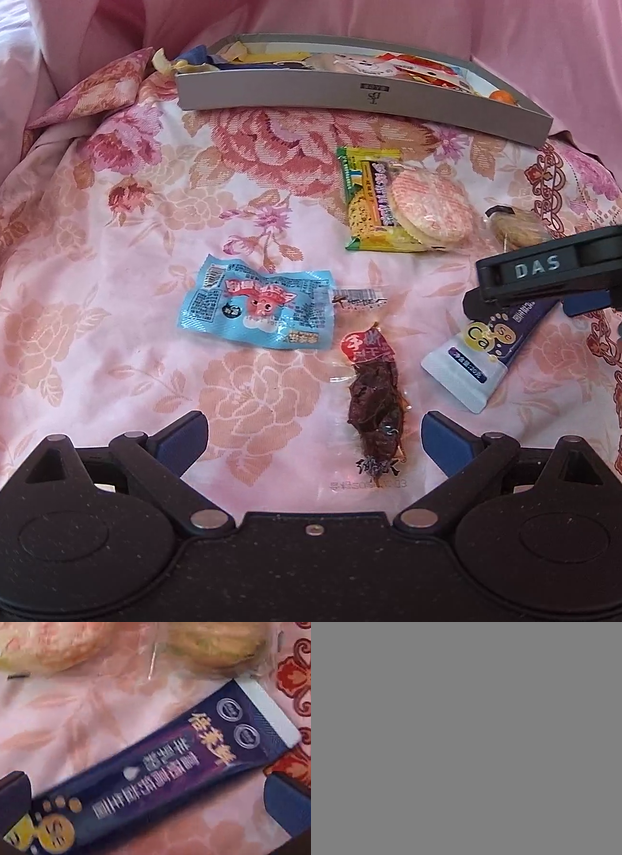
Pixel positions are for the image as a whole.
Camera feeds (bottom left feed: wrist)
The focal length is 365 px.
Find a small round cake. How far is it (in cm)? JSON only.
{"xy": [216, 624], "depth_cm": 16.6}
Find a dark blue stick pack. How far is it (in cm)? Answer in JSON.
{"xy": [159, 778], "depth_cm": 15.2}
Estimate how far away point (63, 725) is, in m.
0.17
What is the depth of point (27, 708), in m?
0.18
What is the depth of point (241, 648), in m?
0.16
